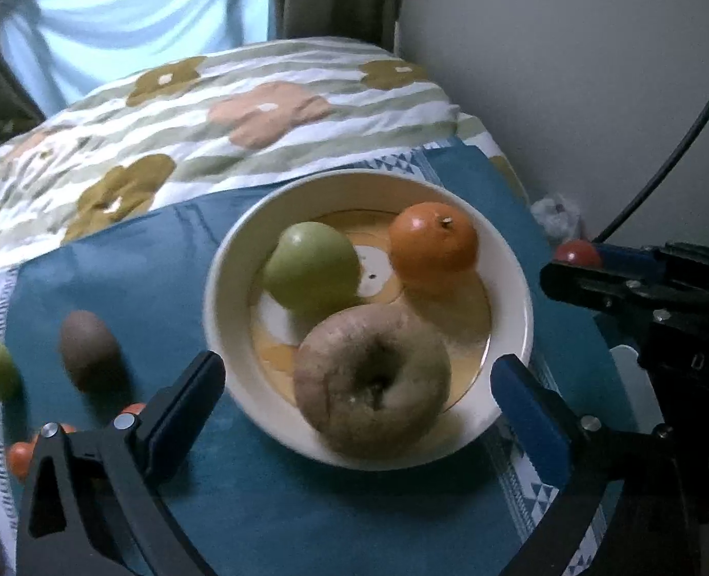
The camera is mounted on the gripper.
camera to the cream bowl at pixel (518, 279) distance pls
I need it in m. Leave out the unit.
0.188
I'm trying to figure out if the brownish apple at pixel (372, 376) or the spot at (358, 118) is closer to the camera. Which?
brownish apple at pixel (372, 376)
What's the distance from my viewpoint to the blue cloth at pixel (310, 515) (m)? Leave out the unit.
0.141
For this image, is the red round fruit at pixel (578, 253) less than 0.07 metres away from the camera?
No
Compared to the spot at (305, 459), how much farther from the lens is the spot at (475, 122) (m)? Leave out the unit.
0.440
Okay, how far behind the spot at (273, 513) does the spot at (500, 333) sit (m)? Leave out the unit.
0.048
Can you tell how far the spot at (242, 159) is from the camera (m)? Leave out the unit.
0.552
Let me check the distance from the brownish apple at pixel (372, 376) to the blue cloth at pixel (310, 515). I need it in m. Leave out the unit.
0.098
